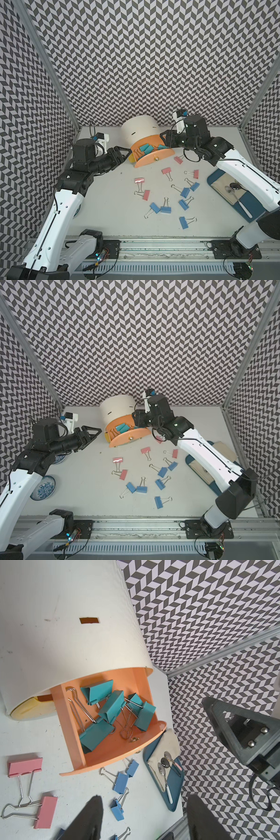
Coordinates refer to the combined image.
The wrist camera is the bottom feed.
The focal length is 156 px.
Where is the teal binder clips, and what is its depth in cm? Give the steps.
Location: (111, 705)
Edge pixels: (104, 719), (123, 690)
Size in pixels = √((123 - 104)² + (719 - 690)²) = 35 px
True size ≈ 5.6 cm
Depth = focal length × true size / size in pixels = 156 × 5.6 / 35 = 25.0 cm
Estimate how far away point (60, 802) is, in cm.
34.5
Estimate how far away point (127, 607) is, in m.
0.239
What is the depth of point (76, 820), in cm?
7.1
